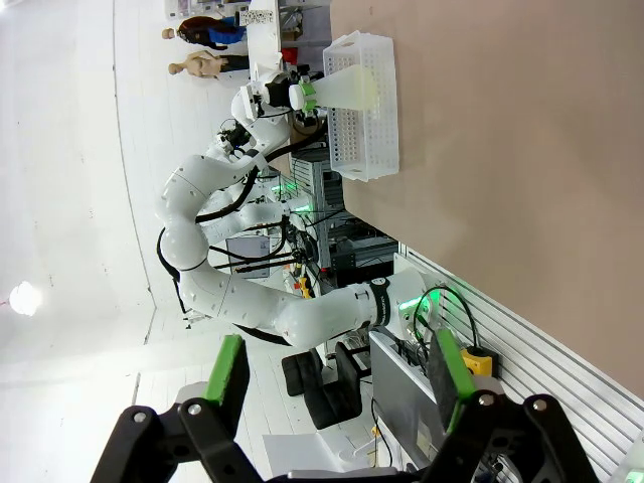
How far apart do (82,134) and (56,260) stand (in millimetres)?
1361

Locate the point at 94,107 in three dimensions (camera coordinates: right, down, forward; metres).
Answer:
(-2.275, -1.392, 2.940)

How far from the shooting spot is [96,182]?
316.0 cm

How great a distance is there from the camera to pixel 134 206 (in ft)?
11.05

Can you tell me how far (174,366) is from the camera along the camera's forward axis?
9.609ft

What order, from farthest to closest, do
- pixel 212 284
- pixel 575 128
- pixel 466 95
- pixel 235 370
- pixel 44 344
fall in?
pixel 44 344 → pixel 212 284 → pixel 466 95 → pixel 575 128 → pixel 235 370

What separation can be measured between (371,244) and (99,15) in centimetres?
348.8

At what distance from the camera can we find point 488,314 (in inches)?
27.64

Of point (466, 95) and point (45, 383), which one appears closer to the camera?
point (466, 95)

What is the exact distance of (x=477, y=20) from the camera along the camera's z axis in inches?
15.63

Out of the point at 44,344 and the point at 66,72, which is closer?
the point at 66,72

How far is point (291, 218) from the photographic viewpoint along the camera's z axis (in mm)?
2218

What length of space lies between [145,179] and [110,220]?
0.57m

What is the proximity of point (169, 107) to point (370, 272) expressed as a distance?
252.1 centimetres

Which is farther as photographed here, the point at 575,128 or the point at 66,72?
the point at 66,72

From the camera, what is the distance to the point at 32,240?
9.989 ft

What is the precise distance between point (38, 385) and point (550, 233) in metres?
3.85

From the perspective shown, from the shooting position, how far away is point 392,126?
0.67m

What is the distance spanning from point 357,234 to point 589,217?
210.5 centimetres

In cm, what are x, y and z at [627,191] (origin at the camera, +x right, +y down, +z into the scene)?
(29.2, -5.4, 26.1)

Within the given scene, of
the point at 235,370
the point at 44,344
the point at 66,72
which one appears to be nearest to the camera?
the point at 235,370

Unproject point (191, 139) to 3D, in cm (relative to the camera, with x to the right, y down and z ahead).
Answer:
(-131.2, -107.6, 337.6)

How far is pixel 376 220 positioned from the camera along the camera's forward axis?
84.7 cm
